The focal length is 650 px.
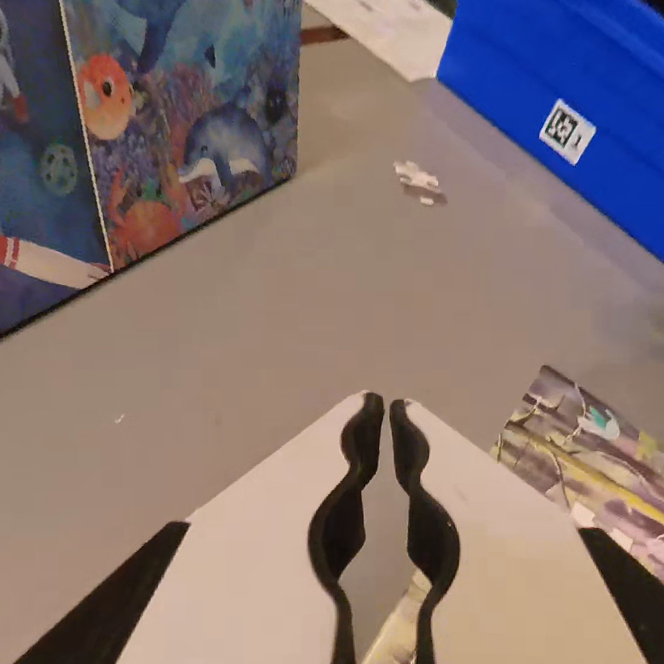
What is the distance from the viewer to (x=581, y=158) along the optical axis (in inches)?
21.43

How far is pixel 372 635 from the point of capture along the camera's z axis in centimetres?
19.4

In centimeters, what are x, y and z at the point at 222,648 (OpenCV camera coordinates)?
(-1.3, 3.7, 7.2)

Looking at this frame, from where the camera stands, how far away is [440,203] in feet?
1.46

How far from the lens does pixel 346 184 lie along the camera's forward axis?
0.42m

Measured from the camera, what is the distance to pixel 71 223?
0.26m

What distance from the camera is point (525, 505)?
0.308ft

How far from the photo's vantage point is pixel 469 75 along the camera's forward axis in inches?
23.57

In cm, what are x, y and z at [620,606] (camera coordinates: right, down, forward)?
(3.6, 3.4, 7.3)

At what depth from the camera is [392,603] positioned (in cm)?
20.5

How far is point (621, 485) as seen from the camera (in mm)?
292
